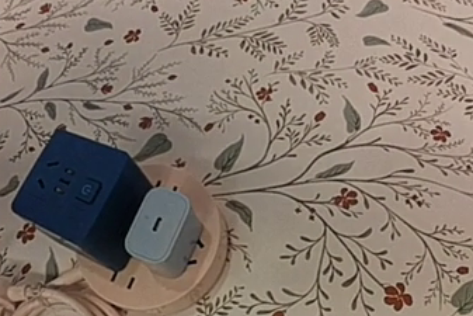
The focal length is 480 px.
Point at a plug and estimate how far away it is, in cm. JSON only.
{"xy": [164, 232], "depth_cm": 26.1}
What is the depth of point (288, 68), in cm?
36.9
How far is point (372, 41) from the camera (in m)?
0.363
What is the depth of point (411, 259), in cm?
29.6
